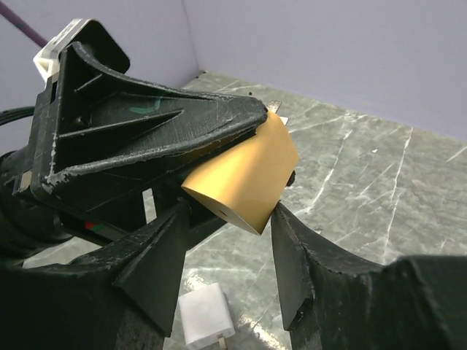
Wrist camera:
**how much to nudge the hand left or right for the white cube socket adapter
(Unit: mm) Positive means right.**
-31

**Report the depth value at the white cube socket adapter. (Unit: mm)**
321

